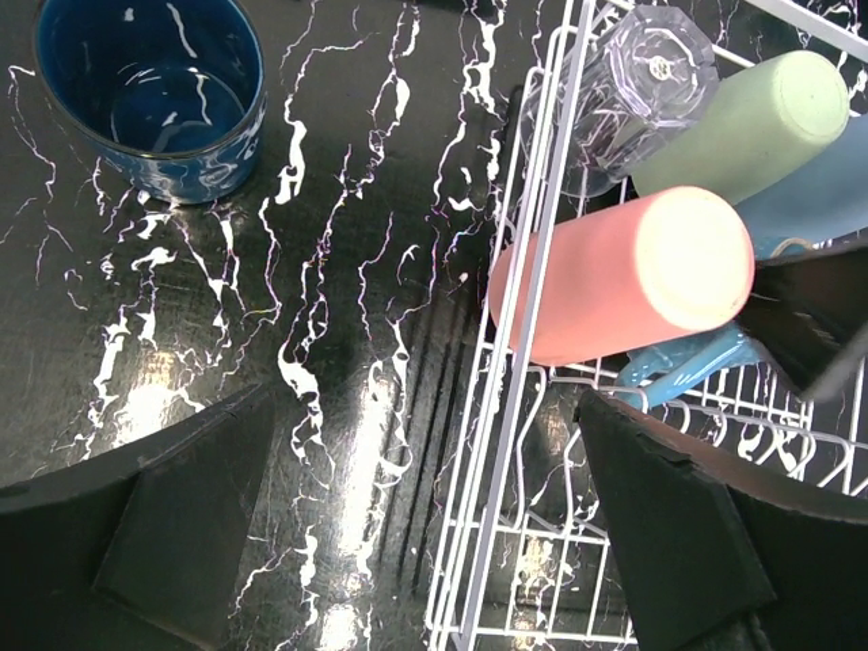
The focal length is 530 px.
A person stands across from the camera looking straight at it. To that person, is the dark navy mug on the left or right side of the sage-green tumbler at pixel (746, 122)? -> right
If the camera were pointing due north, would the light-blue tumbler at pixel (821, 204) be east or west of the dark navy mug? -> east
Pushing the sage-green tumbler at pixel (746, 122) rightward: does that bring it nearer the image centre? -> no
